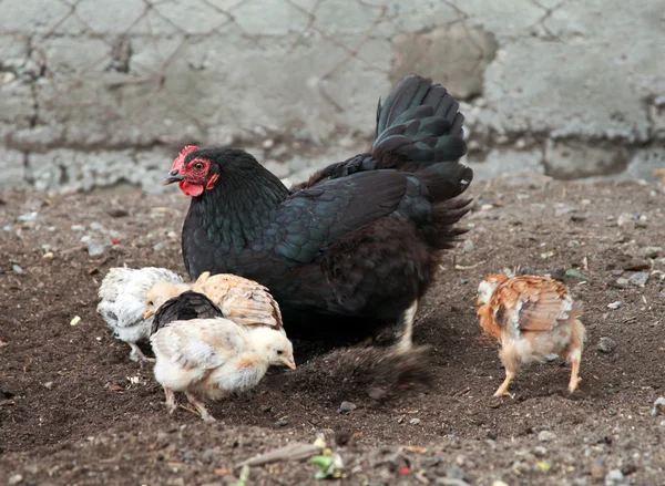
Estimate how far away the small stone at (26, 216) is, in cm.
612.1
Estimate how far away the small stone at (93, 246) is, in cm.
544.9
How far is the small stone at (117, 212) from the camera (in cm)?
624.2
